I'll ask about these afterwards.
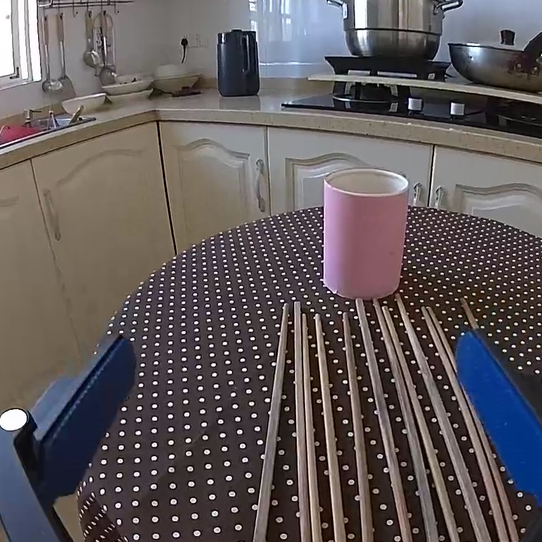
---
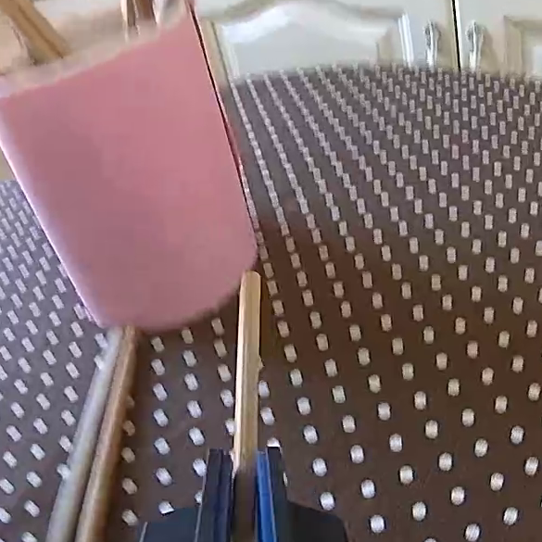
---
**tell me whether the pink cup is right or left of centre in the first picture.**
right

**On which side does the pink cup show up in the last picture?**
left

